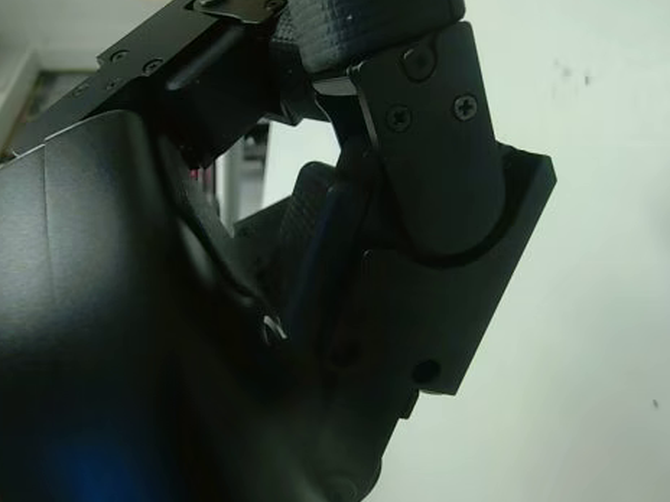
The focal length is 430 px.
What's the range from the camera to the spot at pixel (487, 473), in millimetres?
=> 251 millimetres
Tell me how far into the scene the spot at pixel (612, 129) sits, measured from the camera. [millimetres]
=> 163 millimetres
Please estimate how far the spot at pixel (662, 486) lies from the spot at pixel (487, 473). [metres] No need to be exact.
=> 0.10 metres
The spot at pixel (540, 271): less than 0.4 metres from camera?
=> yes
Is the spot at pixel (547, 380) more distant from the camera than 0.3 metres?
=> no
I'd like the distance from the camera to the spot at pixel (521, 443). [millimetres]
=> 224 millimetres
